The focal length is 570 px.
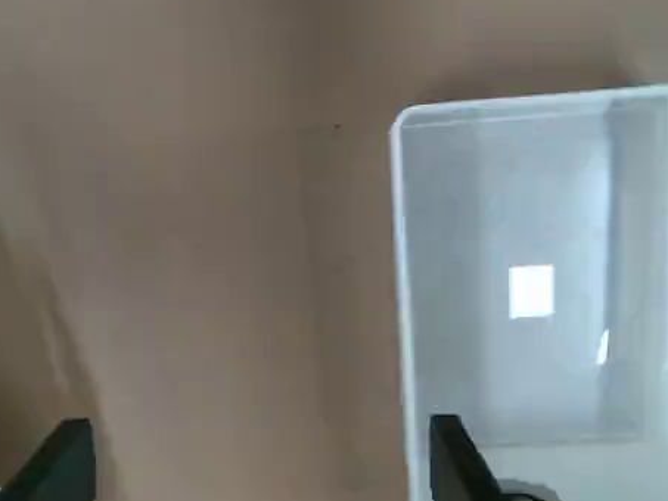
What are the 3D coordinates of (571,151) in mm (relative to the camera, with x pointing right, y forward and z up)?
(191, 468, 81)

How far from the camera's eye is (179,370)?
51.0cm

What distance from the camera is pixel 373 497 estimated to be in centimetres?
54.4

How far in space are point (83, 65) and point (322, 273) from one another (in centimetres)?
26.1

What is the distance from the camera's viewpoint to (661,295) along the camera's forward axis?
495 mm

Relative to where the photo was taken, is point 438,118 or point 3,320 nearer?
point 438,118

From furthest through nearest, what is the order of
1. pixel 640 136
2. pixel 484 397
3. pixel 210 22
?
pixel 484 397, pixel 640 136, pixel 210 22

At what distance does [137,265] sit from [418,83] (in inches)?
11.03

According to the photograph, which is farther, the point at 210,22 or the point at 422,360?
the point at 422,360

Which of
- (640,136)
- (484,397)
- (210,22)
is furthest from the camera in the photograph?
(484,397)

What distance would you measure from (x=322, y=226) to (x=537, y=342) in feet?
0.696

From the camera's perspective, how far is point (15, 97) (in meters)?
0.448

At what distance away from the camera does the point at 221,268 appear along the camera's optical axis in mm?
487

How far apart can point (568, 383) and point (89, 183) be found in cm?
44.9

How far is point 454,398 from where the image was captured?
519 millimetres

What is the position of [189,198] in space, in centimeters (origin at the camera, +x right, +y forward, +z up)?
(-12.2, 47.2, 4.4)

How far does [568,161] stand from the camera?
470mm

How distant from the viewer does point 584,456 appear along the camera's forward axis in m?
0.519

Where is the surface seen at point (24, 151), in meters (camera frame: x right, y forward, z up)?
(-0.260, 0.459, 0.084)

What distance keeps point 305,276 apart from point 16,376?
28.2 centimetres

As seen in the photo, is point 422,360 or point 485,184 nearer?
point 485,184

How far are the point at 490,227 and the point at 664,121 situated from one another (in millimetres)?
158

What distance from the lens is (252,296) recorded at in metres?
0.494
